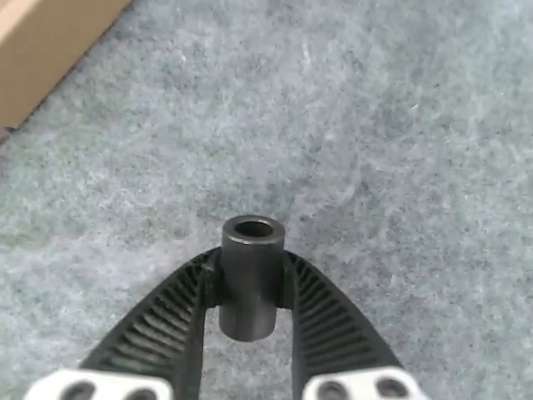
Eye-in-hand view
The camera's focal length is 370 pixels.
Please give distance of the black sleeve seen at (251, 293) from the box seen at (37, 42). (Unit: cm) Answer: My estimate is 10.0cm.
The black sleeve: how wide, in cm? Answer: About 1.8cm.
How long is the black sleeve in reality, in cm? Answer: It measures roughly 4.1cm.
